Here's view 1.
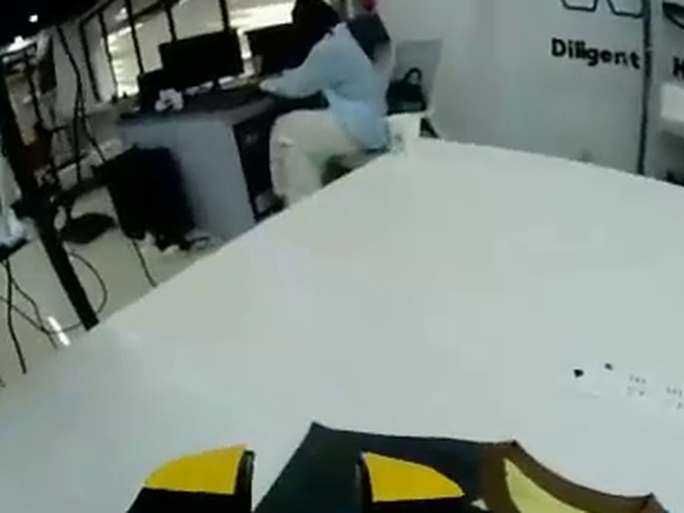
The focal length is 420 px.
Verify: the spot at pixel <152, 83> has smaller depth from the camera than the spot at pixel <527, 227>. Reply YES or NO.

NO

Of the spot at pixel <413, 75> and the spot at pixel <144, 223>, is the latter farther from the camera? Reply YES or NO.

YES

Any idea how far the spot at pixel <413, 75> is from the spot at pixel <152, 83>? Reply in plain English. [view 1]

The estimated distance from the spot at pixel <152, 83> to the spot at pixel <413, 75> is 1.59 m.

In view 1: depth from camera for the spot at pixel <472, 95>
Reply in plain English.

The depth of the spot at pixel <472, 95> is 2.22 m.

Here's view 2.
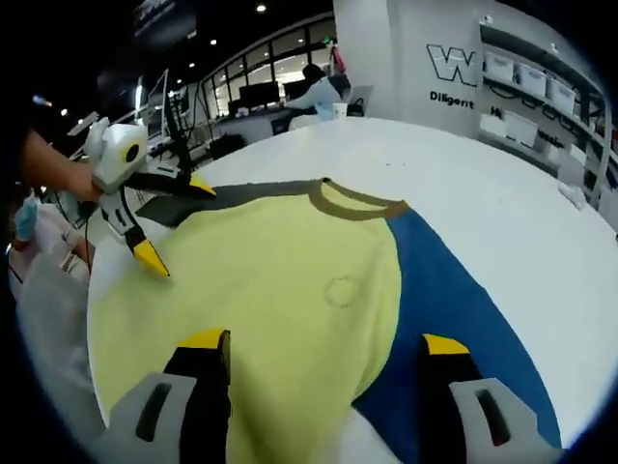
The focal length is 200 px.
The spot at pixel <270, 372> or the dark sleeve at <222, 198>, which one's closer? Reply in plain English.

Of the dark sleeve at <222, 198> and the spot at pixel <270, 372>, the lower depth value goes to the spot at pixel <270, 372>.

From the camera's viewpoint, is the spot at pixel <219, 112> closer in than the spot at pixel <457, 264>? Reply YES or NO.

NO

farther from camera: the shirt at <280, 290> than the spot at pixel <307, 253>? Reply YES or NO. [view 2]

NO

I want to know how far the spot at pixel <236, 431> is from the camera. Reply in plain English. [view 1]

The spot at pixel <236, 431> is at a depth of 0.30 m.

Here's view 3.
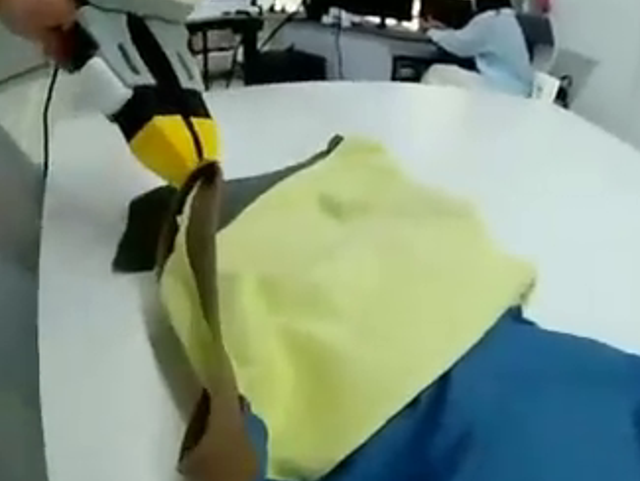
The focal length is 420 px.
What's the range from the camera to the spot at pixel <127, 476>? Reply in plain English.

The spot at pixel <127, 476> sits 0.12 m from the camera.

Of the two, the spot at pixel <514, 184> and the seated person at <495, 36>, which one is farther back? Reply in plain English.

Between the spot at pixel <514, 184> and the seated person at <495, 36>, the object deeper in the scene is the seated person at <495, 36>.

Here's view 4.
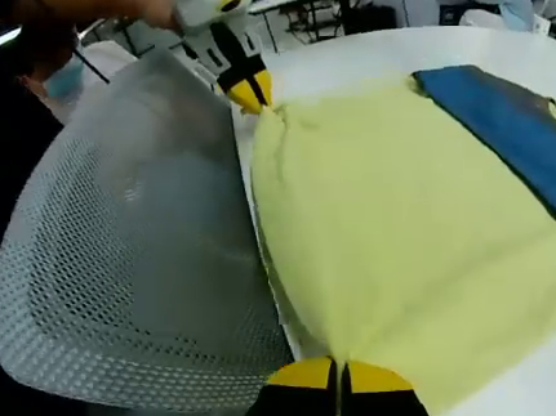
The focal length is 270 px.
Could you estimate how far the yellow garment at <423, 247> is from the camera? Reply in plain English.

The yellow garment at <423, 247> has a depth from the camera of 0.16 m.

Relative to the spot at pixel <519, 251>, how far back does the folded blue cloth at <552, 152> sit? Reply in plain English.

The depth of the folded blue cloth at <552, 152> exceeds that of the spot at pixel <519, 251> by 0.04 m.

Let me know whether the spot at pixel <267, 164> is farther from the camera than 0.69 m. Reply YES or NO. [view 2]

NO

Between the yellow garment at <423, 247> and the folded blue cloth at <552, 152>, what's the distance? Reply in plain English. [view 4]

distance from the yellow garment at <423, 247> to the folded blue cloth at <552, 152> is roughly 0.20 m

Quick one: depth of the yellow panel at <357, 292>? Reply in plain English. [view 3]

The depth at the yellow panel at <357, 292> is 0.20 m.

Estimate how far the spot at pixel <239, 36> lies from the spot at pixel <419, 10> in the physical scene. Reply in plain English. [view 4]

Straight-line distance, the spot at pixel <419, 10> to the spot at pixel <239, 36>: 2.24 m.

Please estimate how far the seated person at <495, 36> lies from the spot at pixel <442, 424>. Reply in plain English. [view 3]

The vector from the seated person at <495, 36> to the spot at pixel <442, 424> has a length of 2.20 m.

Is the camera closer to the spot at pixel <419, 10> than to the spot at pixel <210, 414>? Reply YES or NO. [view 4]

NO

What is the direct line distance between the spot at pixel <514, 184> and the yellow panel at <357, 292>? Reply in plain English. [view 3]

The straight-line distance between the spot at pixel <514, 184> and the yellow panel at <357, 292> is 0.28 m.

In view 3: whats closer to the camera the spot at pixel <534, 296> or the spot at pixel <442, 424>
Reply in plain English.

Weighing the spot at pixel <534, 296> against the spot at pixel <442, 424> for camera distance, the nearer is the spot at pixel <442, 424>.

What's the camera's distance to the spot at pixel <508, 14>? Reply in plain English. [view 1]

The depth at the spot at pixel <508, 14> is 1.97 m.

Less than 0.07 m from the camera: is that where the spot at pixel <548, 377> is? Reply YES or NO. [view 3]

NO

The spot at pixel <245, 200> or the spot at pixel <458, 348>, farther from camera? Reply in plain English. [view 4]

Between the spot at pixel <245, 200> and the spot at pixel <458, 348>, the greater distance from the camera belongs to the spot at pixel <245, 200>.

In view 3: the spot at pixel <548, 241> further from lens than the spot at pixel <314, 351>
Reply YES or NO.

YES

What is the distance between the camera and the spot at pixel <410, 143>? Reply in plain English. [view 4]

The estimated depth of the spot at pixel <410, 143> from the camera is 0.24 m.

